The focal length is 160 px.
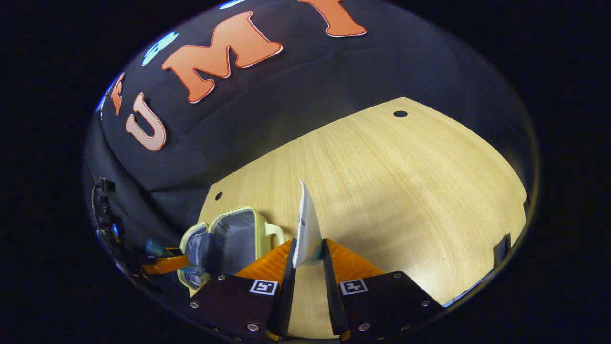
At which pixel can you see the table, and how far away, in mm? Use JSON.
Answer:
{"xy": [405, 191], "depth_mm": 276}

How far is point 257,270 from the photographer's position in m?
0.085

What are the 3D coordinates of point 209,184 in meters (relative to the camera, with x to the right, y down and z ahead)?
(-0.539, 0.048, 0.745)

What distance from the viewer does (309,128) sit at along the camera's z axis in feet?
1.926

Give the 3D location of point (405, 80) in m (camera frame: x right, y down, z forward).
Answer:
(0.413, -0.451, 0.404)

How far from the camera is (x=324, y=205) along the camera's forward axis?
0.357m

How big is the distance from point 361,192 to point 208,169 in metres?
0.699

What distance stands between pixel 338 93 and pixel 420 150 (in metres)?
0.352

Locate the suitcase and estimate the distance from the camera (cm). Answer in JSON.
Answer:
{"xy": [234, 239], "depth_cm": 37.7}

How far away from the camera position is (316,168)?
1.495 feet

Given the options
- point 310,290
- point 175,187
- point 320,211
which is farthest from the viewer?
point 175,187

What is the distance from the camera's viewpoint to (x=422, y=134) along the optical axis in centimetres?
33.5

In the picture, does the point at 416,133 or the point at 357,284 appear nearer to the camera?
the point at 357,284

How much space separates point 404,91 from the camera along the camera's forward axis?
0.457 metres

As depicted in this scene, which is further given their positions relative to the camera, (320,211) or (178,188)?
(178,188)

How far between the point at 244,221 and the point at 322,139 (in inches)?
16.06

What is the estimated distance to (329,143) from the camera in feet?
1.682

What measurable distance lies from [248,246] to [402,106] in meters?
0.737

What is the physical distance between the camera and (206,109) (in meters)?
0.414
